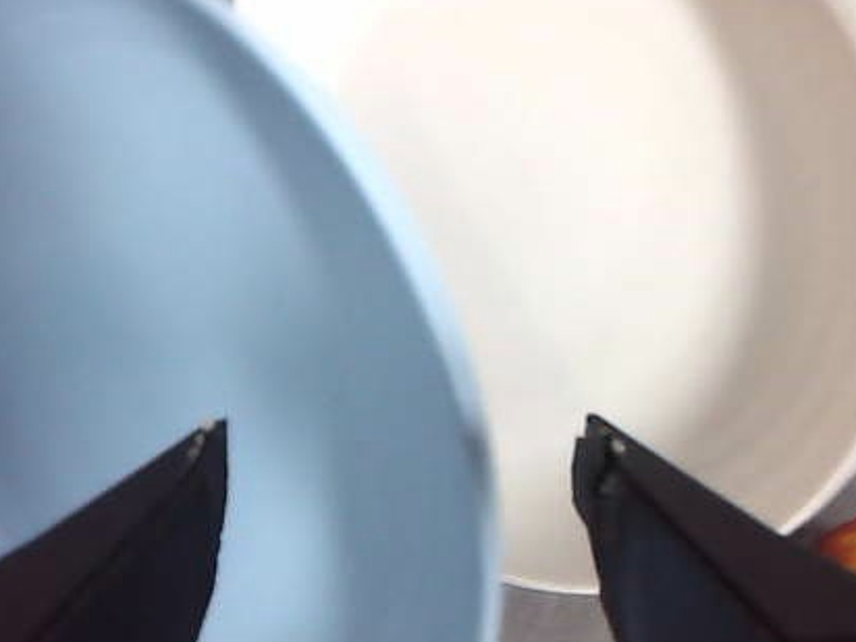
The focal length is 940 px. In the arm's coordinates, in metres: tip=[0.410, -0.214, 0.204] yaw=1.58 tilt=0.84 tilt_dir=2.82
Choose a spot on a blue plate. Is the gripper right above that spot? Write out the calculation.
Blue plate: at (77, 237)
Going straight down, the gripper lands at: (277, 529)
Offset right in the image ≈ -0.048 m
Offset up in the image ≈ 0.060 m
Image right, in the arm's axes = (cos(yaw), sin(yaw)) = (cos(1.58), sin(1.58)) = (-0.009, 1.000)
Image up, in the arm's axes = (-sin(yaw), cos(yaw)) = (-1.000, -0.009)
Move = offset right × image right + offset up × image up = -0.048 × (-0.009, 1.000) + 0.060 × (-1.000, -0.009) = (-0.060, -0.049) m
Goal = tip + move = (0.410, -0.214) + (-0.060, -0.049) = (0.350, -0.263) m
Length of the move = √((-0.060)² + (-0.049)²) = 0.077 m
Lined up (within 0.02 m)? 0.077 ≥ 0.02, so no
